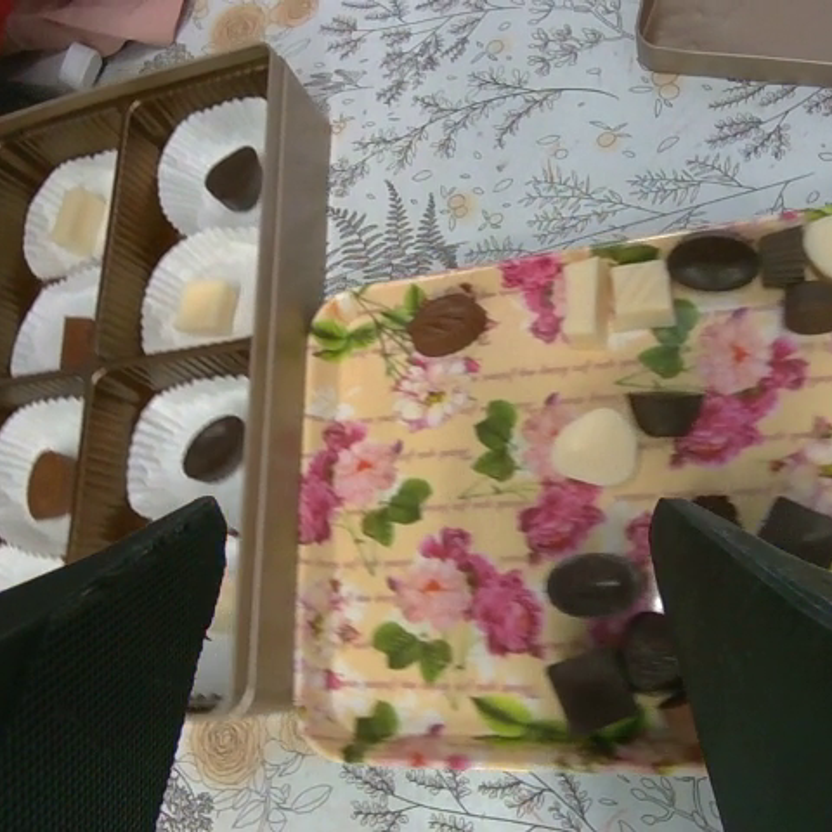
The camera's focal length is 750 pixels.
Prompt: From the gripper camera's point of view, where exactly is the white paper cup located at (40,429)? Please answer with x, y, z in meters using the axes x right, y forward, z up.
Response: [-0.196, 0.363, -0.002]

